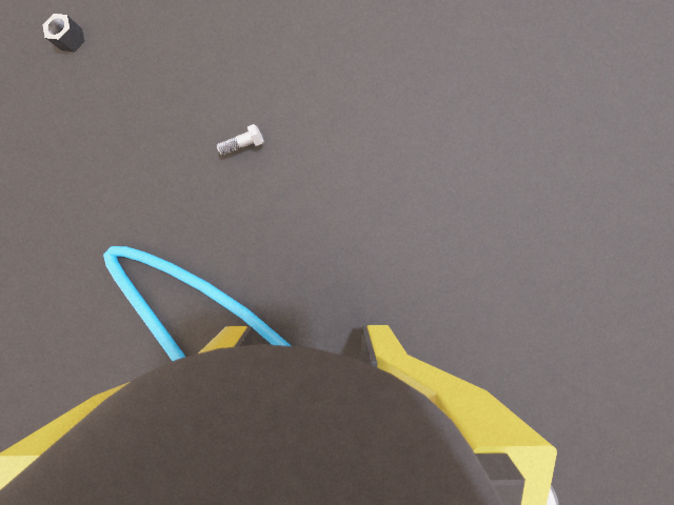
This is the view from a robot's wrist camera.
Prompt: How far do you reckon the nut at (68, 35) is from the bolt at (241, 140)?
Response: approx 13.1 centimeters

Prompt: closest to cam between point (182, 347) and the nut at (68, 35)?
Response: Point (182, 347) is closer.

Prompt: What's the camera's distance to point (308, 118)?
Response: I'd say 13.7 centimeters.

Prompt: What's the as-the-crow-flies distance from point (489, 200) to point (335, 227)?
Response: Straight line: 7.4 centimeters.

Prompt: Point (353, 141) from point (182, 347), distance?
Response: My estimate is 13.5 centimeters.

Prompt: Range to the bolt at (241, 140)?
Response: Somewhere near 13.1 centimeters.

